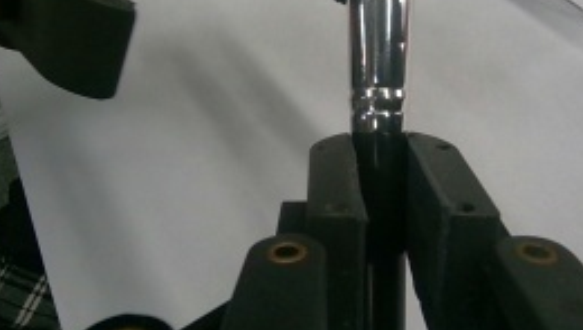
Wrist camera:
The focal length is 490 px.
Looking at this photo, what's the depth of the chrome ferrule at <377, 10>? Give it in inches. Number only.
3
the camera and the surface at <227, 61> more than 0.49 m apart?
no
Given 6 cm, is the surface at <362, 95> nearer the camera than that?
no
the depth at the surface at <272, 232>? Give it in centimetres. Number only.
21
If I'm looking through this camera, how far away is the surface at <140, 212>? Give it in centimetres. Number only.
24
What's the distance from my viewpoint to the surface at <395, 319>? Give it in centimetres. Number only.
9
